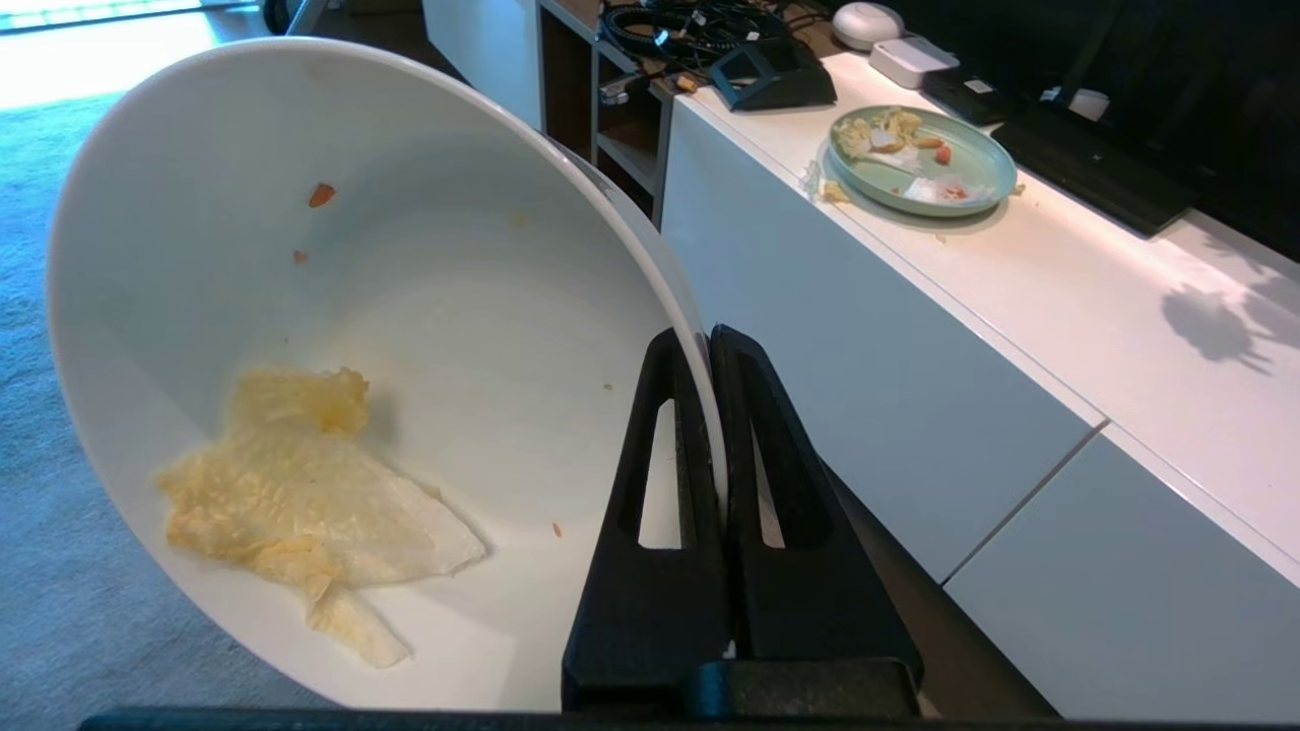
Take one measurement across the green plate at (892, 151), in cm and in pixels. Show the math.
True size ≈ 19.7 cm
Edge pixels: (830, 127), (1007, 196)
Apparent size = √((1007 − 830)² + (196 − 127)²) = 190 px
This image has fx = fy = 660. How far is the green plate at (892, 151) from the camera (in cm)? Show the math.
Depth = focal length × true size ÷ apparent size = 660 × 19.7 ÷ 190 = 68.4 cm
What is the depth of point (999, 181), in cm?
67.9
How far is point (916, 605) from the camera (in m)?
0.821
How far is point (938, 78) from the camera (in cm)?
83.2
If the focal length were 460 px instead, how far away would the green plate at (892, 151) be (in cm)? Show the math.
Depth = focal length × true size ÷ apparent size = 460 × 19.7 ÷ 190 = 47.7 cm
